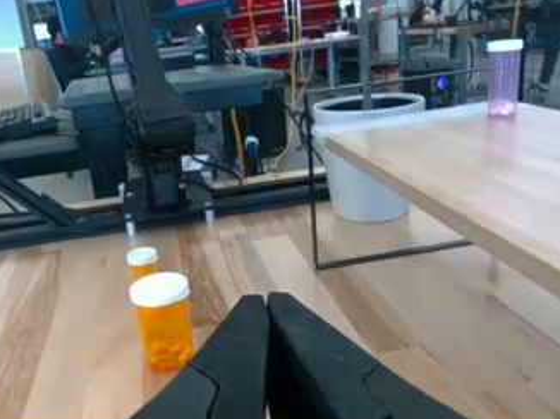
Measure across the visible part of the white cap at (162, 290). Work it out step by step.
Real span ~ 4.7 cm
Edge pixels: (129, 290), (188, 290)
Span in pixels = 188 - 129 = 59 px
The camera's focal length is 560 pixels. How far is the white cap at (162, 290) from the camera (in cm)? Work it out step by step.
Distance from the camera = focal length * real span / span in pixels = 560 * 4.7 / 59 = 44.6 cm
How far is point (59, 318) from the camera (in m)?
0.540
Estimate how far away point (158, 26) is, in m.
1.049
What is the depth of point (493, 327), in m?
0.439
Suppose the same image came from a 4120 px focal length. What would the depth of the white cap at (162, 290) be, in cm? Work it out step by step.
Distance from the camera = focal length * real span / span in pixels = 4120 * 4.7 / 59 = 328.2 cm
